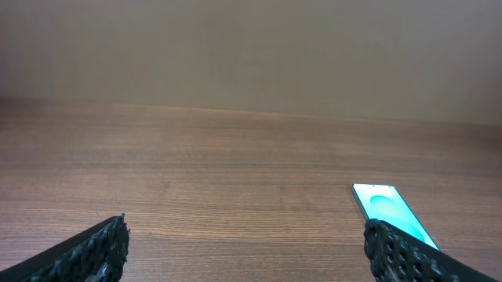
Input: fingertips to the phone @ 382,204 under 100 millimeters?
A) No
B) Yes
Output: A
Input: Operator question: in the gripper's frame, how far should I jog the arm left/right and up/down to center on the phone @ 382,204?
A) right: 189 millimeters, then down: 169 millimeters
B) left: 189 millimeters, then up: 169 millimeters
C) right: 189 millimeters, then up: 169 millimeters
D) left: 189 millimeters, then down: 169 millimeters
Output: A
